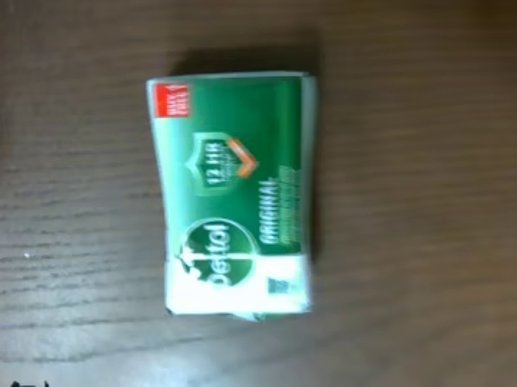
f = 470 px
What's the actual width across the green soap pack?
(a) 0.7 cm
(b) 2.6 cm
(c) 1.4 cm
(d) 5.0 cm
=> (d) 5.0 cm
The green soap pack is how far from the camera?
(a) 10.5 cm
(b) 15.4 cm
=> (b) 15.4 cm
